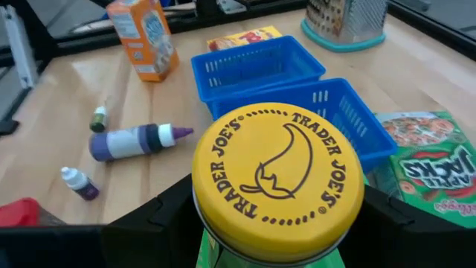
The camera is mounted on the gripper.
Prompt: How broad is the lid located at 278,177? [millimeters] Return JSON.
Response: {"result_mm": 45}

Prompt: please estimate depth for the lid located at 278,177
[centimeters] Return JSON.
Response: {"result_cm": 6.2}

